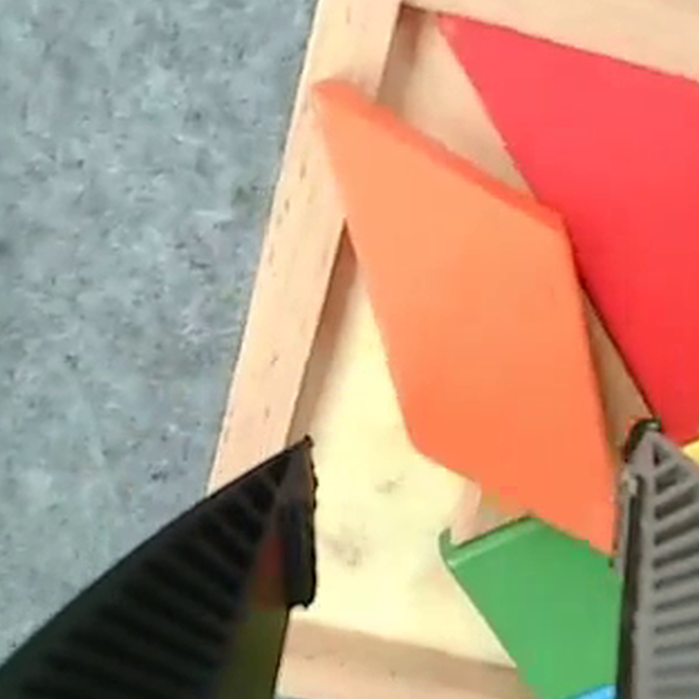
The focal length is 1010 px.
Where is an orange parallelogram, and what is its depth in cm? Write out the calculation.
Pixel: (476, 314)
Edges: (382, 339), (578, 282)
Size in the image = √((578 − 382)² + (339 − 282)²) = 204 px
Actual size ≈ 2.6 cm
Distance from the camera = focal length × actual size ÷ size in the image = 1010 × 2.6 ÷ 204 = 12.9 cm
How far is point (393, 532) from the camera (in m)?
0.158
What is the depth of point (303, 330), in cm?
13.7
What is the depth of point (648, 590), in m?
0.095
